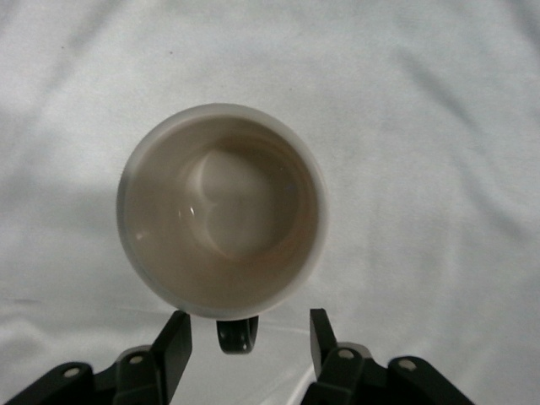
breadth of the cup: 12.7cm
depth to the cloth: 21.4cm
